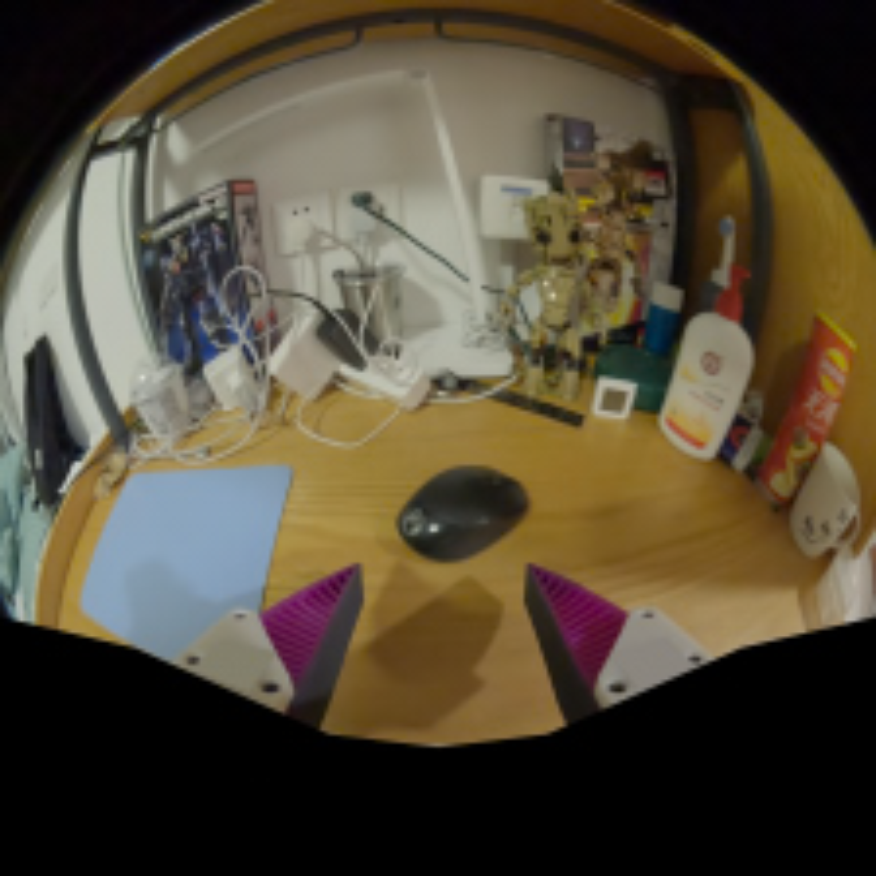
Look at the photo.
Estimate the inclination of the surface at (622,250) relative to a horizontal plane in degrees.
89
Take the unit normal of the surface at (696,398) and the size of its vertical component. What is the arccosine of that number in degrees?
90
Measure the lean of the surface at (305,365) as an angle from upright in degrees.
0
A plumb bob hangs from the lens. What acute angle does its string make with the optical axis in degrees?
51
